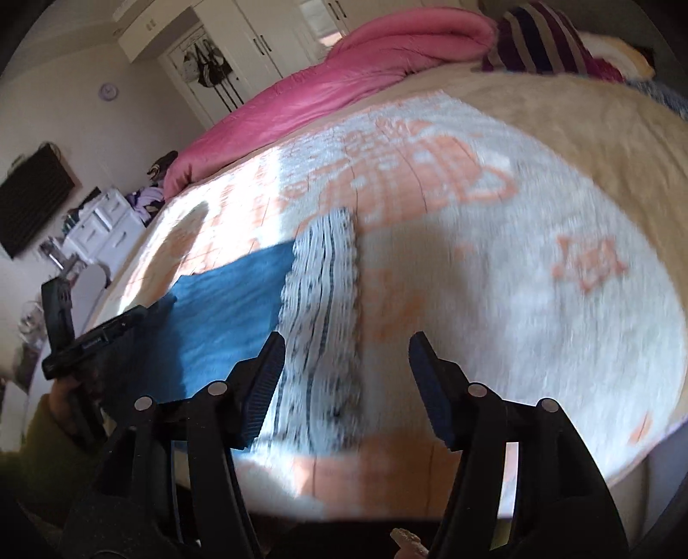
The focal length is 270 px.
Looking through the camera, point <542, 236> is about 157 mm away.
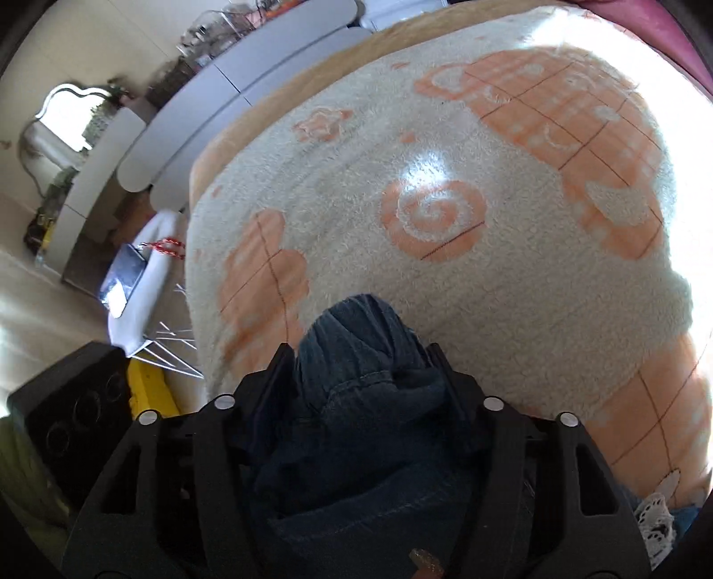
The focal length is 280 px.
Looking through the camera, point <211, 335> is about 205 mm away.
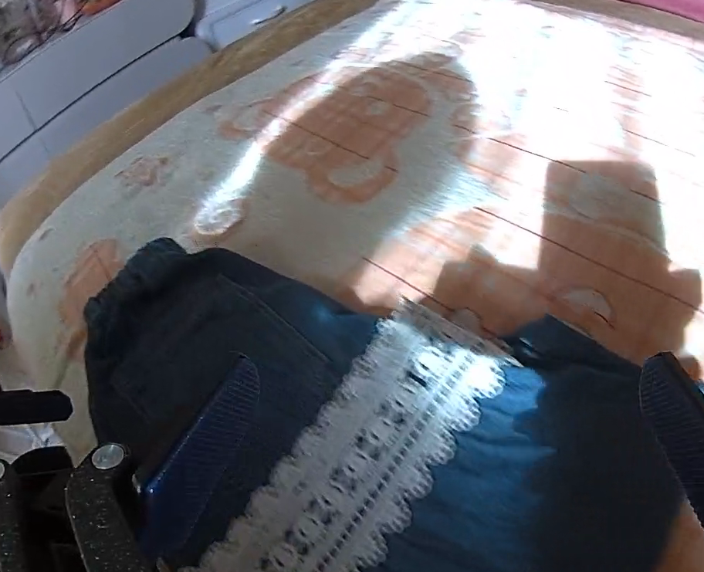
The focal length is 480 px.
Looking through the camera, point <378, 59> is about 537 mm away.
